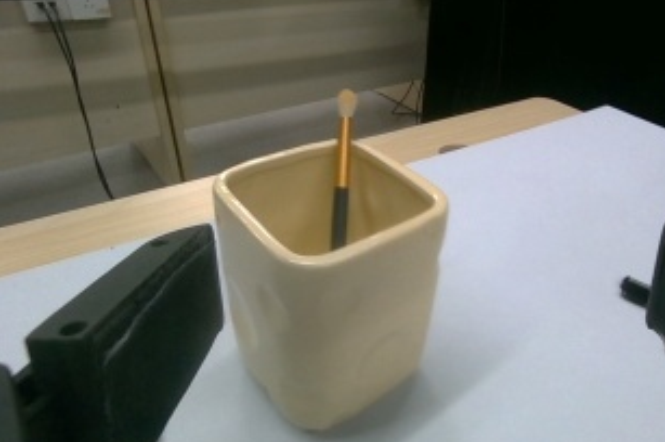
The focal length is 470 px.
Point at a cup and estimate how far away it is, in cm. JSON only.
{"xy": [328, 287], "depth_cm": 16.8}
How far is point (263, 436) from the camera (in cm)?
22.3
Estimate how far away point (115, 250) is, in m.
0.324
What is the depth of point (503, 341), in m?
0.281
